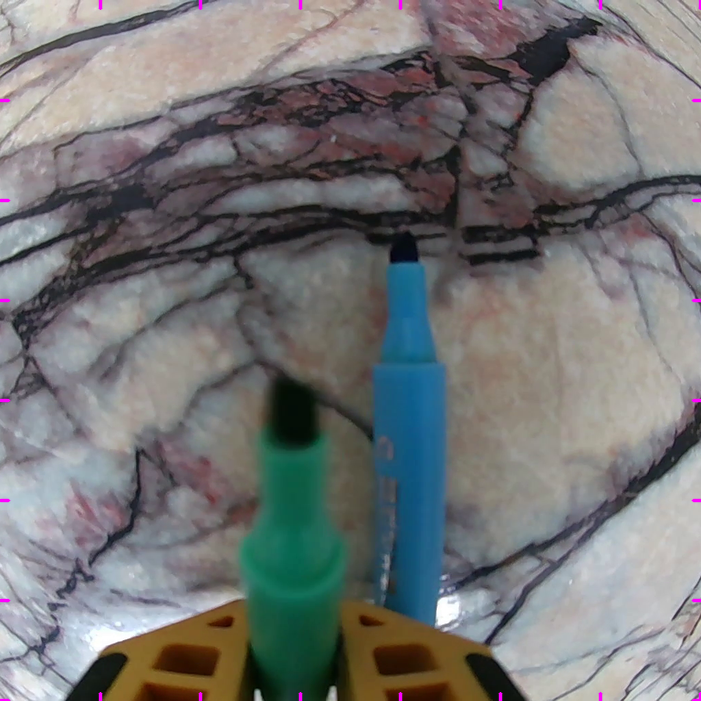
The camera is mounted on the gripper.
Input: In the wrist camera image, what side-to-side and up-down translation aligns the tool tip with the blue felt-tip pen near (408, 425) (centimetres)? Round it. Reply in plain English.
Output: Move the gripper 2 centimetres to the right and 3 centimetres up.
